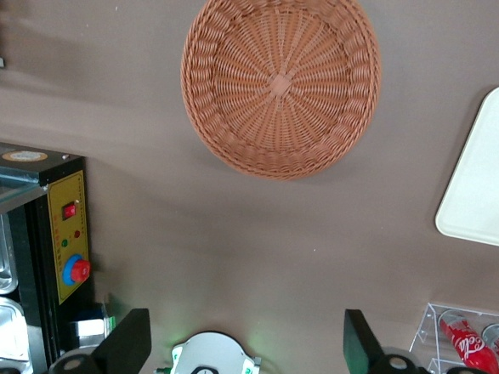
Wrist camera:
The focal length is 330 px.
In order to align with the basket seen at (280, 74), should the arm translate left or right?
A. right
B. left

A

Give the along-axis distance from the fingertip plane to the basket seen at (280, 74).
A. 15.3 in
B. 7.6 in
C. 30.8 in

A

